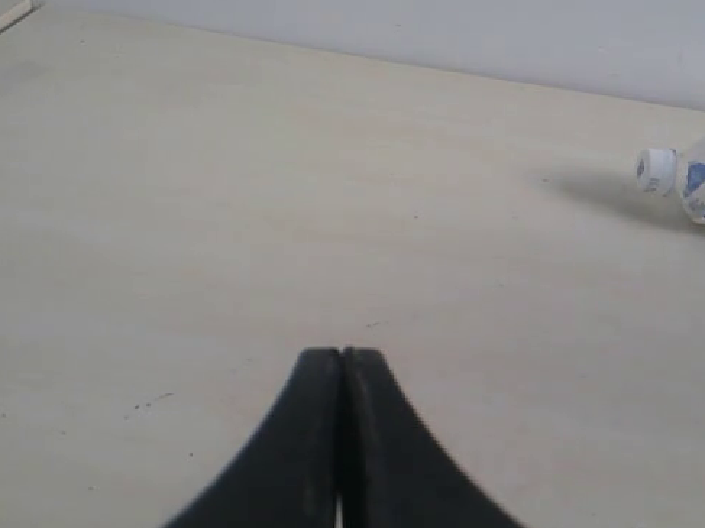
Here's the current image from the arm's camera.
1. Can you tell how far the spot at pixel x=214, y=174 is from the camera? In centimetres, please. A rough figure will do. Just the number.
48
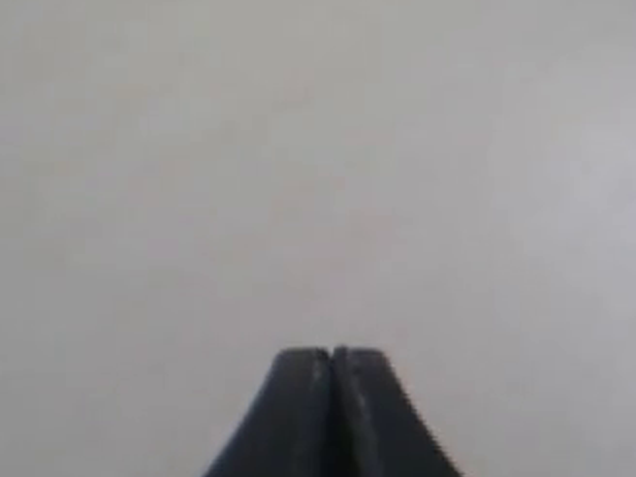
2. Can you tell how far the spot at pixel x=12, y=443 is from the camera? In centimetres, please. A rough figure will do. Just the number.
34
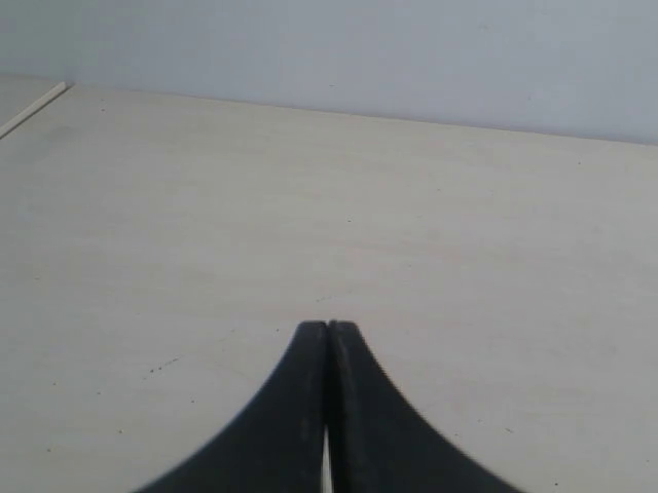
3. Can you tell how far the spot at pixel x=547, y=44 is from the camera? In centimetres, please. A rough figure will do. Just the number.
61
